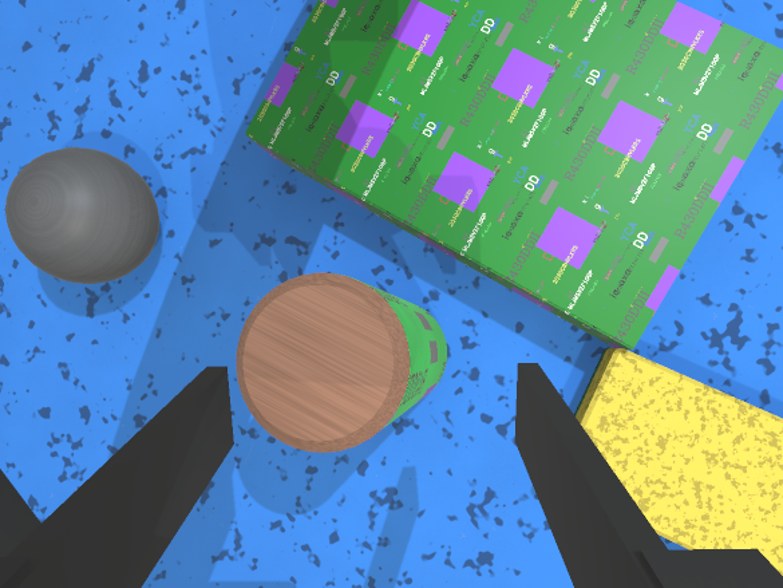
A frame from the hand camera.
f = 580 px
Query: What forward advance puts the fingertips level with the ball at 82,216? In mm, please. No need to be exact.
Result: Approximately 115 millimeters.
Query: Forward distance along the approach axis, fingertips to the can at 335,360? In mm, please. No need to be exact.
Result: Approximately 7 millimeters.
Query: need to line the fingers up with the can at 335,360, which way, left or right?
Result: Left.
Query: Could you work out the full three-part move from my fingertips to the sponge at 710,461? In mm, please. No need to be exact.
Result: Right by 139 millimeters / down by 57 millimeters / forward by 75 millimeters.
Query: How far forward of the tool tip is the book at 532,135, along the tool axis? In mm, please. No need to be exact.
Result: Approximately 118 millimeters.
